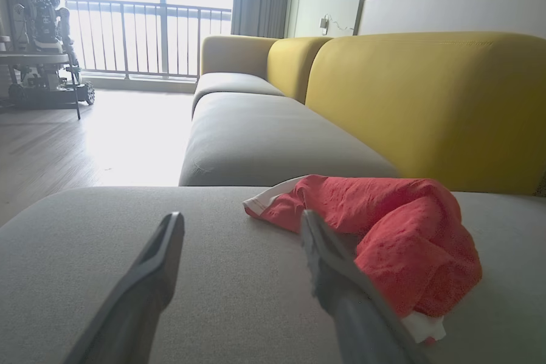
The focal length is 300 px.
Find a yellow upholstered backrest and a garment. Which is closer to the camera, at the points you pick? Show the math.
Yellow upholstered backrest: pixel (457, 100), depth ≈ 64.6 cm
Garment: pixel (417, 254), depth ≈ 20.4 cm
Compare the depths: 20.4 < 64.6
Closer to the camera: garment
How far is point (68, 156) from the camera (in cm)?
152.6
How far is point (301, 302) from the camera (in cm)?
27.8
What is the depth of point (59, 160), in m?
1.462
